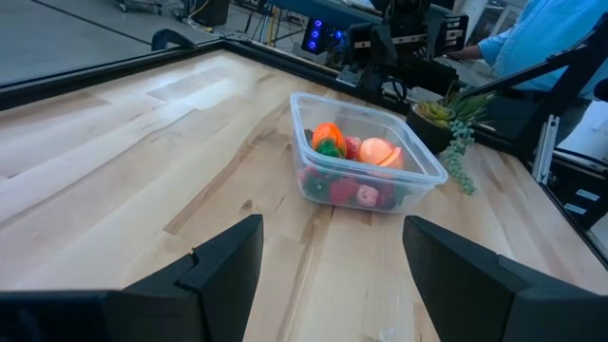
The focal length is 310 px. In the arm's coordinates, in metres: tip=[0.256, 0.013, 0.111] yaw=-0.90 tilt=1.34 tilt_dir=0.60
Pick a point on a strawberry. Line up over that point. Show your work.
Strawberry: at (345, 186)
Going straight down, the gripper lands: below the image
Error right in the image: about 0.058 m
Error up in the image: about 0.180 m
Image right, in the arm's axes = (cos(yaw), sin(yaw)) = (cos(-0.90), sin(-0.90)) = (0.622, -0.783)
Image up, in the arm's axes = (-sin(yaw), cos(yaw)) = (0.783, 0.622)
Move = error right * image right + error up * image up = 0.058 * (0.622, -0.783) + 0.180 * (0.783, 0.622) = (0.177, 0.067) m
Target = tip + move = (0.256, 0.013) + (0.177, 0.067) = (0.433, 0.080) m
Distance to move = sqrt(0.177^2 + 0.067^2) = 0.189 m
Lined up already (within 0.02 m)? 0.189 >= 0.02, so no
